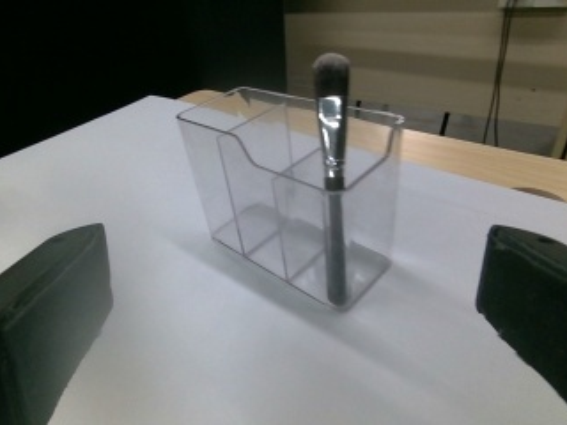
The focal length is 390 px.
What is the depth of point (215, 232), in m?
0.291
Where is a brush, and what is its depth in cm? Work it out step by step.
Position in the image: (332, 64)
Endpoints: (330, 54), (330, 301)
Span in pixels = 301 - 54 = 247 px
True span ≈ 14.0 cm
Distance from the camera = focal length * true span / span in pixels = 390 * 14.0 / 247 = 22.1 cm
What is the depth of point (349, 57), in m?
1.504
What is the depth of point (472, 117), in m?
1.314
